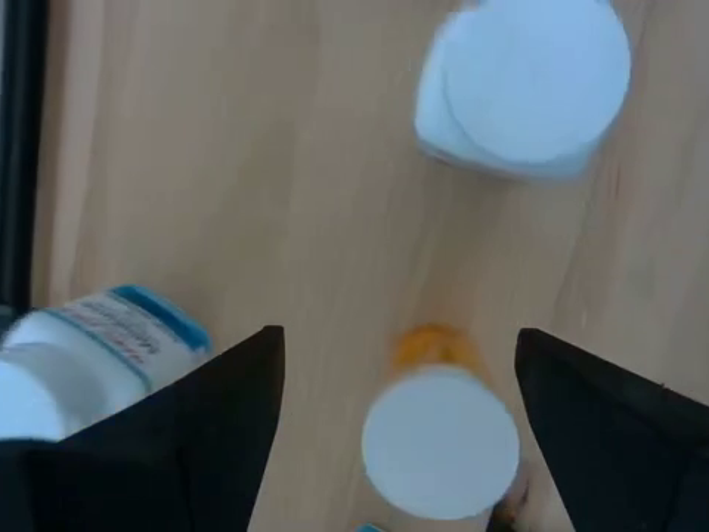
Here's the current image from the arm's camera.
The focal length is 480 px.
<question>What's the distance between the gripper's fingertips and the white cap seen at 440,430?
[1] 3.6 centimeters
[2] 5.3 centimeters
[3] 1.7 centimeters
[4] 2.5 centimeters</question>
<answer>[1] 3.6 centimeters</answer>
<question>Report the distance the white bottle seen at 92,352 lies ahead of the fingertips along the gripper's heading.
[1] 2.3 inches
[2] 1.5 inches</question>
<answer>[2] 1.5 inches</answer>
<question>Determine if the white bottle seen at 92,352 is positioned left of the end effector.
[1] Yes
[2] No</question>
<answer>[1] Yes</answer>
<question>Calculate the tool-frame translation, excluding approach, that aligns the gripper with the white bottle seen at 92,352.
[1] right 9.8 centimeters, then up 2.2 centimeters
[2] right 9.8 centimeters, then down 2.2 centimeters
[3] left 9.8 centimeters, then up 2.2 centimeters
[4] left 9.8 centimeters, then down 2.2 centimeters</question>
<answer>[4] left 9.8 centimeters, then down 2.2 centimeters</answer>
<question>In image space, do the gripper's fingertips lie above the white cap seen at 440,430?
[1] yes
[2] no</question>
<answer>[1] yes</answer>
